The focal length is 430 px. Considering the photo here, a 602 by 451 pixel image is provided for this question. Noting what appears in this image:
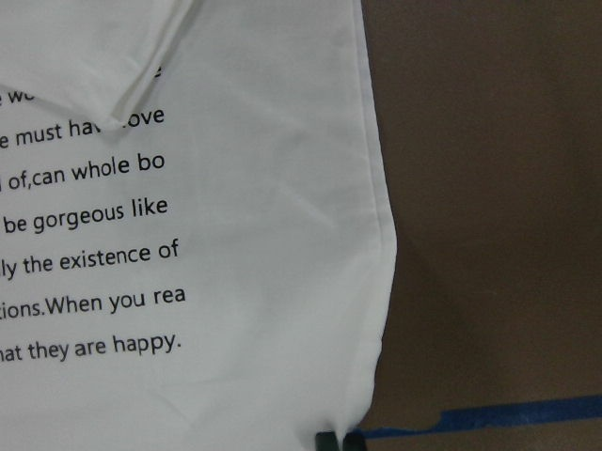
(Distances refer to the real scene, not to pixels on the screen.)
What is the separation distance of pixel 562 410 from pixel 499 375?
0.031m

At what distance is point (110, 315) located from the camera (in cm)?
22.1

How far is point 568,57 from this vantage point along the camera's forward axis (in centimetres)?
19.2

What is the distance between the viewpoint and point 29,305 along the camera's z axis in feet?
0.746

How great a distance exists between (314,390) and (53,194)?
16.5cm

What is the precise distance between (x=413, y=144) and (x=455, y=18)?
60 mm

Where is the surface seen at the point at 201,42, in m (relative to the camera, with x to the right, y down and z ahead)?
(-0.049, -0.089, 0.213)

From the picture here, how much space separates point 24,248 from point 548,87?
0.879 ft

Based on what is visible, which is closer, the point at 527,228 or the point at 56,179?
the point at 527,228

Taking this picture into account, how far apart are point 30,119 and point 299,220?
15.1 centimetres

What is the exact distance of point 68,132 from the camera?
0.734 feet

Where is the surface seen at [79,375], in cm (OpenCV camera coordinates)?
(-11.5, 7.8, 22.4)

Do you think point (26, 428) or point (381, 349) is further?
point (26, 428)

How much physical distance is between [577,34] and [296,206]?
0.146m

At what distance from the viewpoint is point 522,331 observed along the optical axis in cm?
19.6

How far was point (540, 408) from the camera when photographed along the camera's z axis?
0.640ft

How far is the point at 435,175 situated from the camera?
200mm

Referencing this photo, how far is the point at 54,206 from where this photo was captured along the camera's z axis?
0.739 feet

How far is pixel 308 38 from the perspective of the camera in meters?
0.206

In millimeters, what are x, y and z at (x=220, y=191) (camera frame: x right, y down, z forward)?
(-40, -16, 213)

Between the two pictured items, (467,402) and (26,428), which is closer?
(467,402)
